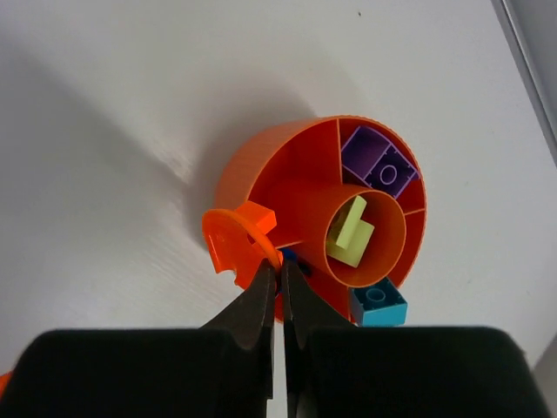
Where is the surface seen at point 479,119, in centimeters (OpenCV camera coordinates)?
(22.9, -11.0, 39.8)

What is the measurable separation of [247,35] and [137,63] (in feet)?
0.287

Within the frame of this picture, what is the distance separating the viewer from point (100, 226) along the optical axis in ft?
0.829

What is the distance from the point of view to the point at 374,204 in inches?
8.92

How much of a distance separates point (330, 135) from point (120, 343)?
7.93 inches

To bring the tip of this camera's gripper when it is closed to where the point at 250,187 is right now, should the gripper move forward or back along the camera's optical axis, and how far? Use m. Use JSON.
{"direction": "forward", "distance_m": 0.047}

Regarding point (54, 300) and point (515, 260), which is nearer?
point (54, 300)

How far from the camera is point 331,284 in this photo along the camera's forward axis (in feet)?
0.854

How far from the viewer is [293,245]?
0.231m

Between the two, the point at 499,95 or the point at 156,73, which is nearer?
the point at 156,73

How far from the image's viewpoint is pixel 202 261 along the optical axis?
291 millimetres

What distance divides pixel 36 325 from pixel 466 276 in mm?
465

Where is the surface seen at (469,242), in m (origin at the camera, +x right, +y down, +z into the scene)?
(0.236, 0.037, 0.434)

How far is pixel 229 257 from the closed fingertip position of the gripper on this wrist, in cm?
2.7

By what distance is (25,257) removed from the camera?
9.31 inches

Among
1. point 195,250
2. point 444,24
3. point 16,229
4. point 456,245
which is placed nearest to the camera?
point 16,229

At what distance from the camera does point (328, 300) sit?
0.266 metres

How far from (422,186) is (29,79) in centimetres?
27.7

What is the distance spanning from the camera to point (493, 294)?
0.481 meters

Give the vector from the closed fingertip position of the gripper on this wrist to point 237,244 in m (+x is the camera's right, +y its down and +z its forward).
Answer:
(-0.019, -0.008, 0.005)

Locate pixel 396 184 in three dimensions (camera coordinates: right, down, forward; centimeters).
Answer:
(7.7, -2.0, 23.7)

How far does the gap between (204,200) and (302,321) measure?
0.217m

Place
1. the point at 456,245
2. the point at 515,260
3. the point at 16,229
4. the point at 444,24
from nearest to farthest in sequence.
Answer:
the point at 16,229 → the point at 444,24 → the point at 456,245 → the point at 515,260

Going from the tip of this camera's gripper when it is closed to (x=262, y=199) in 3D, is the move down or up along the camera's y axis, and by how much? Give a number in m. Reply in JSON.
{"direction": "up", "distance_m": 0.032}

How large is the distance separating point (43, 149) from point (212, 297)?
0.558 ft

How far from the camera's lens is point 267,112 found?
289mm

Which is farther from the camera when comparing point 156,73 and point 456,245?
point 456,245
